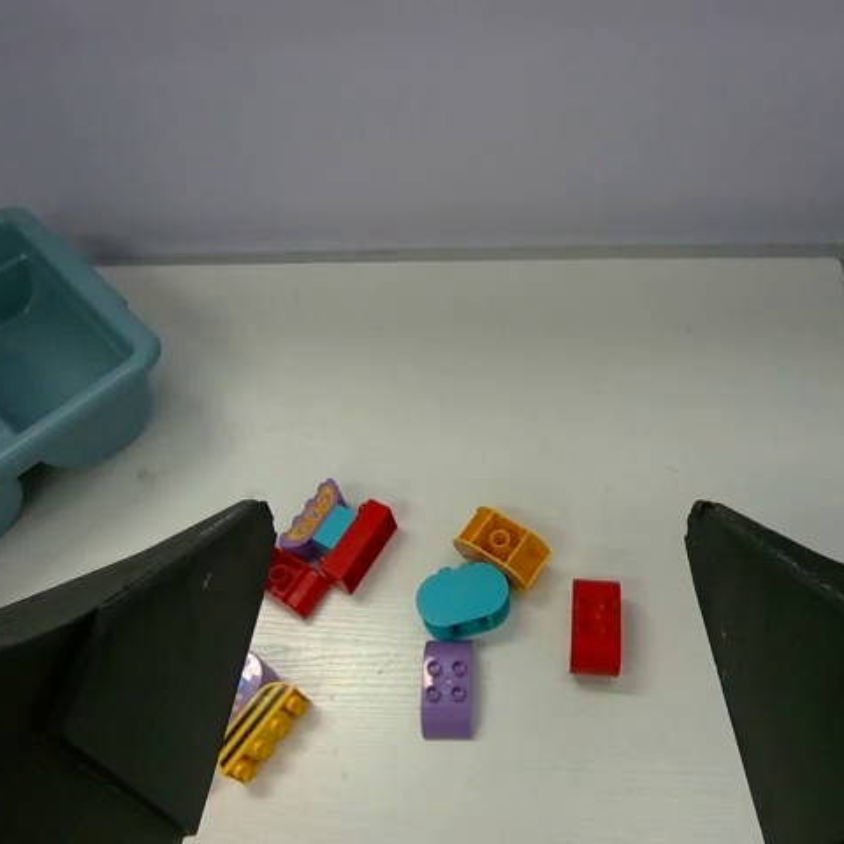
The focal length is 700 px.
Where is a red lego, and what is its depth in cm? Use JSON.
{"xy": [596, 598], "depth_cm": 44.9}
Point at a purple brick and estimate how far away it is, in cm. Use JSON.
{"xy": [449, 660], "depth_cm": 45.1}
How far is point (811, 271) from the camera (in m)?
0.652
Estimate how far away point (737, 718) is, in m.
0.119
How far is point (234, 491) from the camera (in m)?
0.564
